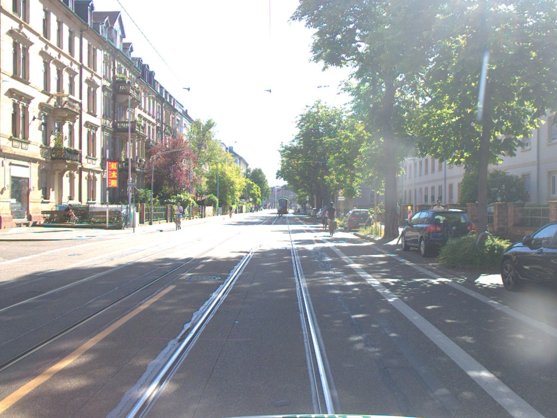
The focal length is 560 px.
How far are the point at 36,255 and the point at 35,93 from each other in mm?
23030

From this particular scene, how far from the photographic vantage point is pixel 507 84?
13.1 metres

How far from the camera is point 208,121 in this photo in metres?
79.1

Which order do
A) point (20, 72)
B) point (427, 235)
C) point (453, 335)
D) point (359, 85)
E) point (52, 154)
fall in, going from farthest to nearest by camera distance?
1. point (52, 154)
2. point (20, 72)
3. point (359, 85)
4. point (427, 235)
5. point (453, 335)

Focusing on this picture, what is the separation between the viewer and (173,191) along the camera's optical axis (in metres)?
70.8

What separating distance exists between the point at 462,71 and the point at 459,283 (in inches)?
225

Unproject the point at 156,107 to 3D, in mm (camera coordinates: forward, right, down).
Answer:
(73178, -15765, -12471)

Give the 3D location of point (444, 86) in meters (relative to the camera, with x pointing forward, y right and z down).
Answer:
(16.12, 4.80, -3.39)

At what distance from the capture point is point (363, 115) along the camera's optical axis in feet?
87.7

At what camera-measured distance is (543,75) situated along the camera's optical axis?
12.6 meters

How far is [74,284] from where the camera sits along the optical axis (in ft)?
36.0

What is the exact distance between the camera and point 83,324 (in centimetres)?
738

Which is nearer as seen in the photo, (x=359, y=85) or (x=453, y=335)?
(x=453, y=335)

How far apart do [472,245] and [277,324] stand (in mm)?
9127

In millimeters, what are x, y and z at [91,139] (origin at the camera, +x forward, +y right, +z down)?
(48801, -16046, -5656)

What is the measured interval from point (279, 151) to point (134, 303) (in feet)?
201

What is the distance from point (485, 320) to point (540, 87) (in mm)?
7867

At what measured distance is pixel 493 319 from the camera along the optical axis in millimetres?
7946

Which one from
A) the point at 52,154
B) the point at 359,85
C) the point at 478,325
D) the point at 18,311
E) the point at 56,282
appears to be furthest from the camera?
the point at 52,154

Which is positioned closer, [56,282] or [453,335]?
[453,335]

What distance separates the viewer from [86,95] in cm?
4753

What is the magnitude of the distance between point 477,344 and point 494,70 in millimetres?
8908

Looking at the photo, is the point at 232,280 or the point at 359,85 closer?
the point at 232,280
